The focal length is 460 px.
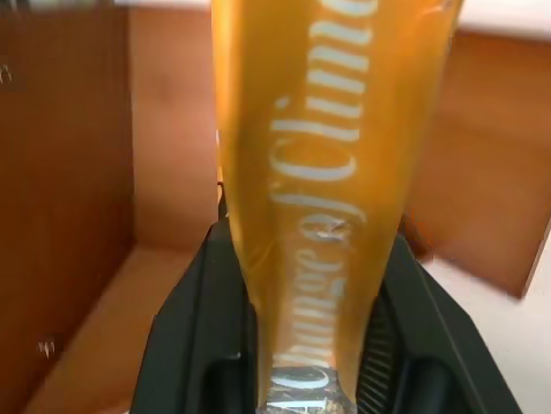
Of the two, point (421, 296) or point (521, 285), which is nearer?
point (421, 296)

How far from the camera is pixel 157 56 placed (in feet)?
0.930

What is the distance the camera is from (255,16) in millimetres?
52

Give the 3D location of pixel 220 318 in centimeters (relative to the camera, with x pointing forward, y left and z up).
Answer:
(6.2, 0.8, -1.5)

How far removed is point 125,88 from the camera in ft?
0.939

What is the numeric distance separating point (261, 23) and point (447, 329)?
0.154 ft

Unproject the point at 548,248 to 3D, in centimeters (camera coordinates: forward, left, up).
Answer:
(30.2, -17.4, -2.6)

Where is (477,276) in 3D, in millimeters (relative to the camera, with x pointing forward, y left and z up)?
(341, -147, -51)

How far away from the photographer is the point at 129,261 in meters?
0.335

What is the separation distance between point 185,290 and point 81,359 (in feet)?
0.734

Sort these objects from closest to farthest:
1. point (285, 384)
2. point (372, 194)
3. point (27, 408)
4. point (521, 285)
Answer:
point (372, 194) < point (285, 384) < point (27, 408) < point (521, 285)

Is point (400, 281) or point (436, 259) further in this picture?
point (436, 259)

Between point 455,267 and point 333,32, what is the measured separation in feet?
1.093

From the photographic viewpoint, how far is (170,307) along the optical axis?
0.066m

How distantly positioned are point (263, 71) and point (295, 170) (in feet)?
0.042

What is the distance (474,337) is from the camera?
6.5 cm

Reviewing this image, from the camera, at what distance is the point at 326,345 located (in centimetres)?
7.5

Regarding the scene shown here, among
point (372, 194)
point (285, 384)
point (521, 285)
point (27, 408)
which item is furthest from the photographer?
point (521, 285)

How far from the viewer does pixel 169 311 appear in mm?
65

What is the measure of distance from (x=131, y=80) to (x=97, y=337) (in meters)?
0.164

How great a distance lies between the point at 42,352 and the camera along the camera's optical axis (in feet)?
0.749

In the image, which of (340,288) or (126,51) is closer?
(340,288)
